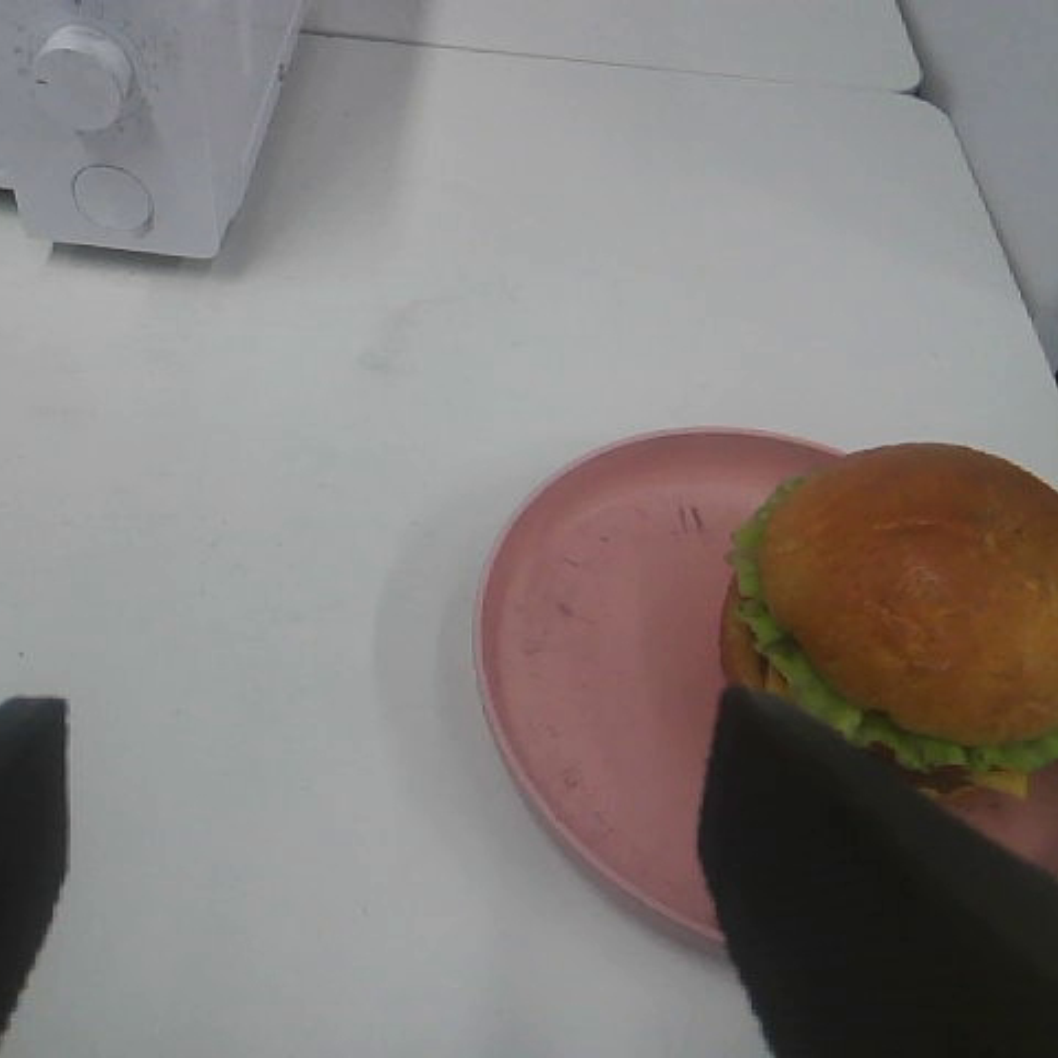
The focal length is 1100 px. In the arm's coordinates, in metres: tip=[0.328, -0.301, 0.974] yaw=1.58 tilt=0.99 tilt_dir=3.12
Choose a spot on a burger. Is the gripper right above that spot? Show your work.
Burger: pixel (915, 607)
Going straight down, the gripper lands: below the image
Gap right in the image: about 0.163 m
Gap up in the image: about 0.113 m
Image right, in the arm's axes = (cos(yaw), sin(yaw)) = (cos(1.58), sin(1.58)) = (-0.009, 1.000)
Image up, in the arm's axes = (-sin(yaw), cos(yaw)) = (-1.000, -0.009)
Move = gap right * image right + gap up * image up = 0.163 * (-0.009, 1.000) + 0.113 * (-1.000, -0.009) = (-0.114, 0.162) m
Goal = tip + move = (0.328, -0.301) + (-0.114, 0.162) = (0.214, -0.139) m
Distance to move = sqrt((-0.114)^2 + 0.162^2) = 0.198 m
Lined up (within 0.02 m)? 0.198 >= 0.02, so no
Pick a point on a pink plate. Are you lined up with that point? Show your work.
Pink plate: pixel (607, 638)
Going straight down, the gripper lands: below the image
Gap right in the image: about 0.099 m
Gap up in the image: about 0.149 m
Image right, in the arm's axes = (cos(yaw), sin(yaw)) = (cos(1.58), sin(1.58)) = (-0.009, 1.000)
Image up, in the arm's axes = (-sin(yaw), cos(yaw)) = (-1.000, -0.009)
Move = gap right * image right + gap up * image up = 0.099 * (-0.009, 1.000) + 0.149 * (-1.000, -0.009) = (-0.150, 0.098) m
Goal = tip + move = (0.328, -0.301) + (-0.150, 0.098) = (0.178, -0.203) m
Distance to move = sqrt((-0.150)^2 + 0.098^2) = 0.179 m
Lined up (within 0.02 m)? 0.179 >= 0.02, so no
